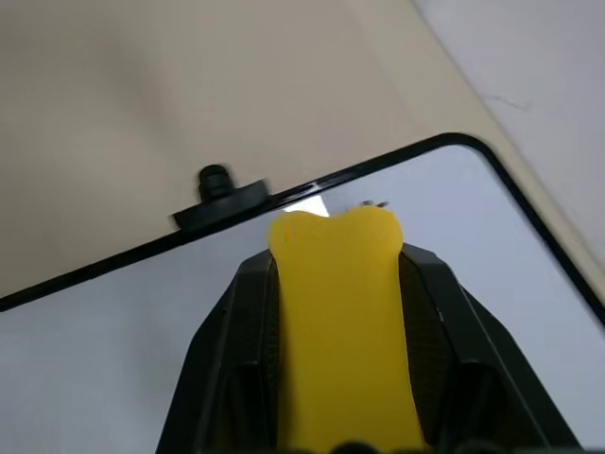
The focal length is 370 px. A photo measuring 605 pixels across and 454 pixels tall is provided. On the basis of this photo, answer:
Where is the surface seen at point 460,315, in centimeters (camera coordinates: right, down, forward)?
(3.0, 1.6, 6.8)

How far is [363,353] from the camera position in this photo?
81 millimetres

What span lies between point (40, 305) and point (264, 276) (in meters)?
0.085

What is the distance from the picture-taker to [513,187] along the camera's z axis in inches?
4.86

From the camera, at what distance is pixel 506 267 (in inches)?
4.18

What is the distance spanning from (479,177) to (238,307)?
3.47 inches

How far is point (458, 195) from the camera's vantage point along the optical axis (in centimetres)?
11.6

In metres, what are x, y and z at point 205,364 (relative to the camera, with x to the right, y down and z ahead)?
(-0.016, 0.024, 0.064)

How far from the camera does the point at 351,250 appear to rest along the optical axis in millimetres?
91

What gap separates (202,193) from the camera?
0.416ft

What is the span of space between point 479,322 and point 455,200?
57 millimetres

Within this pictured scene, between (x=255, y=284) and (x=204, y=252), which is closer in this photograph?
(x=255, y=284)

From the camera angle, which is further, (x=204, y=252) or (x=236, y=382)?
(x=204, y=252)

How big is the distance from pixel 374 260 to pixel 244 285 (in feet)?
0.105

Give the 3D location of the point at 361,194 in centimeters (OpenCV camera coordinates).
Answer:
(2.0, -1.0, 12.0)

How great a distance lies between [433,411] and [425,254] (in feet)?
0.111

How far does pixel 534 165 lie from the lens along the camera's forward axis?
0.138 meters

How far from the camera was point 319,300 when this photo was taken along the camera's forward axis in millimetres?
86

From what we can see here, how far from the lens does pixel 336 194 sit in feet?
0.396

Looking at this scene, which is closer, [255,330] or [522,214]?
[255,330]
